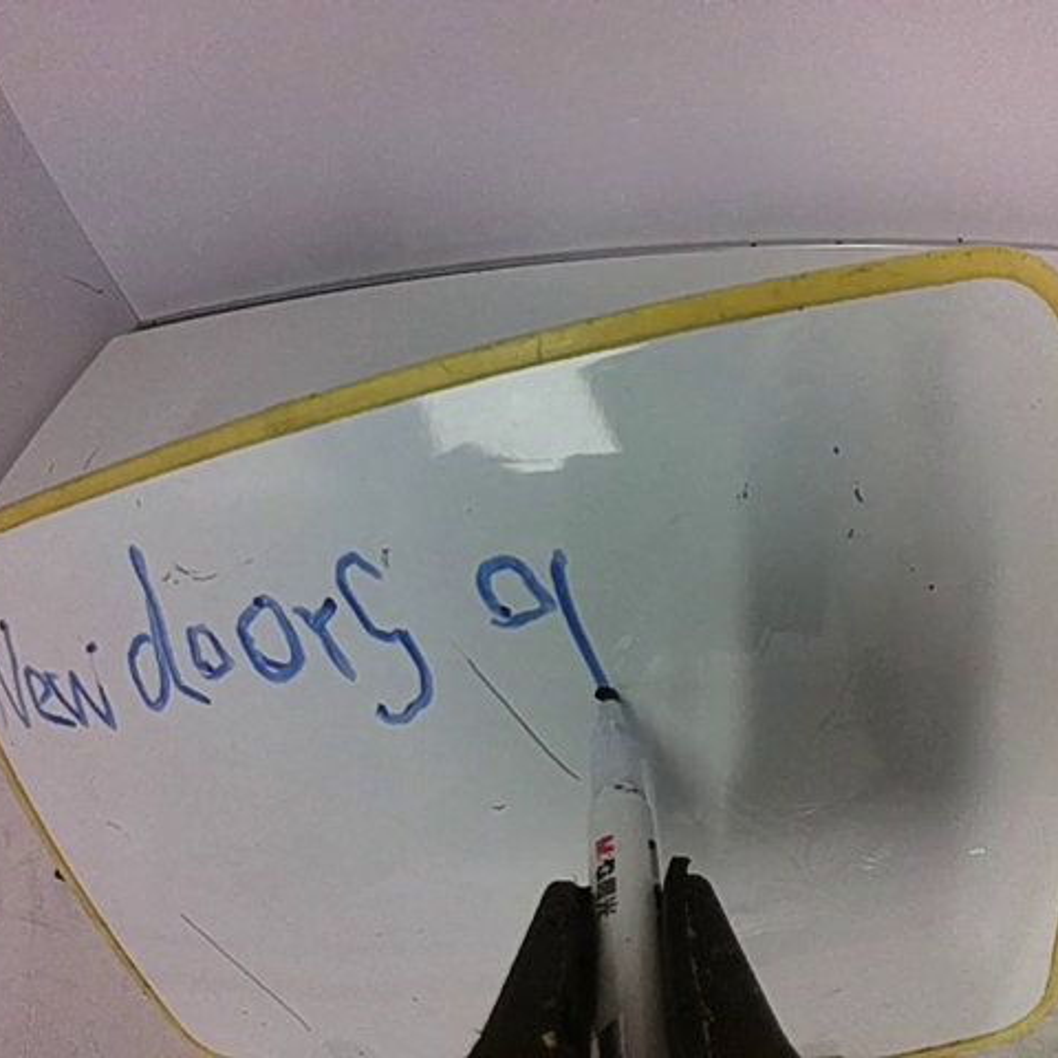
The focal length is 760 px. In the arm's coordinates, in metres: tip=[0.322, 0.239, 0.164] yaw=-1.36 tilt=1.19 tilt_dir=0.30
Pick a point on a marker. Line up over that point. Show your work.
Marker: pixel (618, 818)
Spot straight below the gripper: (739, 1014)
Gap right in the image: about -0.004 m
Gap up in the image: about 0.016 m
Image right, in the arm's axes = (cos(yaw), sin(yaw)) = (cos(-1.36), sin(-1.36)) = (0.209, -0.978)
Image up, in the arm's axes = (-sin(yaw), cos(yaw)) = (0.978, 0.209)
Move = gap right * image right + gap up * image up = -0.004 * (0.209, -0.978) + 0.016 * (0.978, 0.209) = (0.015, 0.007) m
New position = tip + move = (0.322, 0.239) + (0.015, 0.007) = (0.337, 0.246) m
Length of the move = sqrt(0.015^2 + 0.007^2) = 0.017 m
Lined up before the move (within 0.02 m)? 0.017 < 0.02, so yes
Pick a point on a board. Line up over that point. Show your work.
Board: pixel (884, 662)
Spot straight below the gripper: (739, 1014)
Gap right in the image: about 0.043 m
Gap up in the image: about 0.048 m
Image right, in the arm's axes = (cos(yaw), sin(yaw)) = (cos(-1.36), sin(-1.36)) = (0.209, -0.978)
Image up, in the arm's axes = (-sin(yaw), cos(yaw)) = (0.978, 0.209)
Move = gap right * image right + gap up * image up = 0.043 * (0.209, -0.978) + 0.048 * (0.978, 0.209) = (0.056, -0.032) m
New position = tip + move = (0.322, 0.239) + (0.056, -0.032) = (0.378, 0.207) m
Length of the move = sqrt(0.056^2 + (-0.032)^2) = 0.064 m
Lined up before the move (within 0.02 m)? 0.064 >= 0.02, so no
